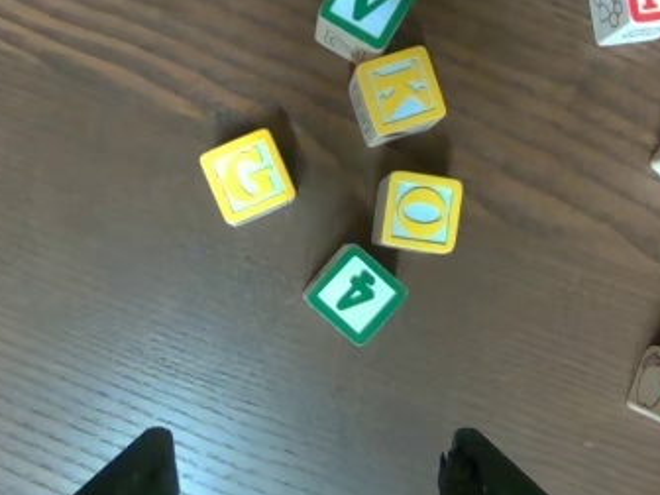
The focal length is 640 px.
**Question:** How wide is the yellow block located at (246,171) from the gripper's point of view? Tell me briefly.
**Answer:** The yellow block located at (246,171) is approximately 29 millimetres in width.

